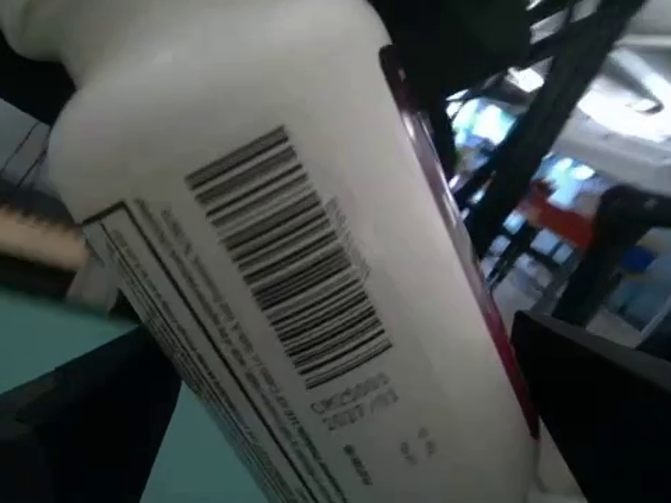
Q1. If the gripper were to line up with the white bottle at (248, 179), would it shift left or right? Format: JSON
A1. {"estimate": "left"}

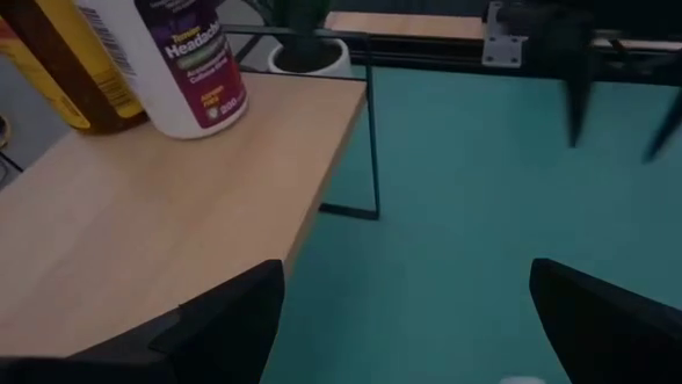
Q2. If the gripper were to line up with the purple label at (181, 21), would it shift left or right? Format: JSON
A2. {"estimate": "left"}

